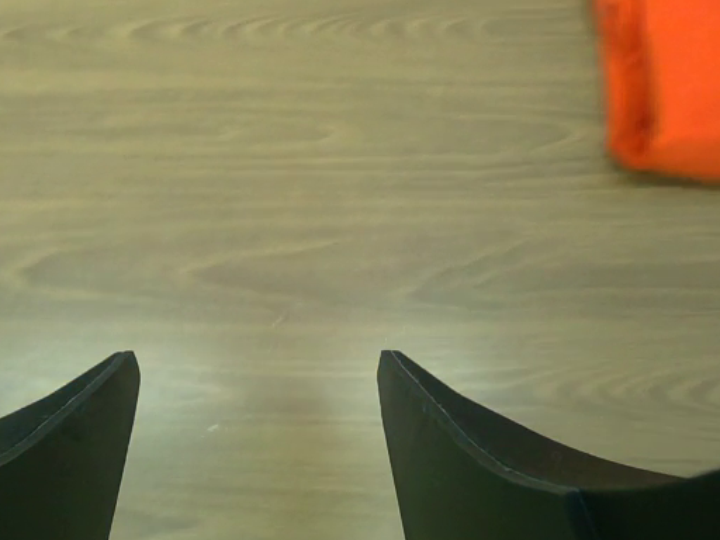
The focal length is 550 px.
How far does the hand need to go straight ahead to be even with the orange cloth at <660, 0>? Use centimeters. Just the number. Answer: 26.5
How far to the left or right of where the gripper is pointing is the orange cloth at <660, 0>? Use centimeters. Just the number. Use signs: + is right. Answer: +23.9
